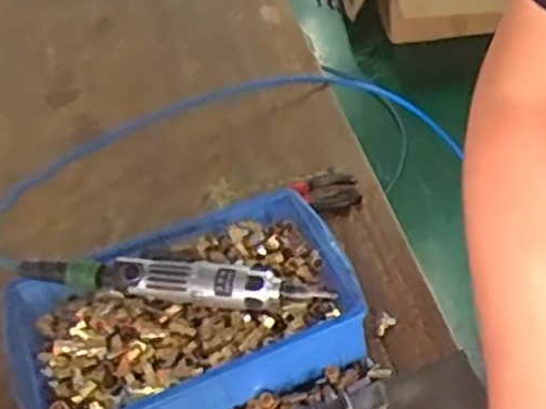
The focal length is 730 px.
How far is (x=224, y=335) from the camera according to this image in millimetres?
713

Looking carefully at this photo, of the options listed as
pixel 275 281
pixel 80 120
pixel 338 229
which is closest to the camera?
pixel 275 281

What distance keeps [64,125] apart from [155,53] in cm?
16.7

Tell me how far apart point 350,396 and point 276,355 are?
0.082 m

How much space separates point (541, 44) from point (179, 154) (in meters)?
0.683

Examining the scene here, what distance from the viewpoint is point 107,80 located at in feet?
3.889

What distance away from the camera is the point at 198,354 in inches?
27.74

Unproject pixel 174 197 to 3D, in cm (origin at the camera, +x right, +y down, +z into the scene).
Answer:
(-10.7, -0.6, 95.2)

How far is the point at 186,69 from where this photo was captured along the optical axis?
121.6cm

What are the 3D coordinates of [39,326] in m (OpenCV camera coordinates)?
(-0.209, 0.120, 0.785)

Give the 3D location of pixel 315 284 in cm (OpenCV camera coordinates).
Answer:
(4.5, 8.0, 73.9)

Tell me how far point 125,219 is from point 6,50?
0.510m

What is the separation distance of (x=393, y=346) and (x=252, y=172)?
33.5cm

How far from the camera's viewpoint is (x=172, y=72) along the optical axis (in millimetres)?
1213

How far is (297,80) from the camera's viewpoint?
3.645ft

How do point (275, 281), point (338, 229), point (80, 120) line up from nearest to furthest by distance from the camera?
point (275, 281) < point (338, 229) < point (80, 120)

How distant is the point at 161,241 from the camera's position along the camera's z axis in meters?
0.803

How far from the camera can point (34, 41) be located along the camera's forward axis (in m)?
1.323

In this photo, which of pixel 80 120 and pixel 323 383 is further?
pixel 80 120

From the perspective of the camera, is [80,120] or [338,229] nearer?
[338,229]

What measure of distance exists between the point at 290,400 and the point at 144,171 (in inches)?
15.10

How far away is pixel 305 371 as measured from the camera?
71.3 centimetres
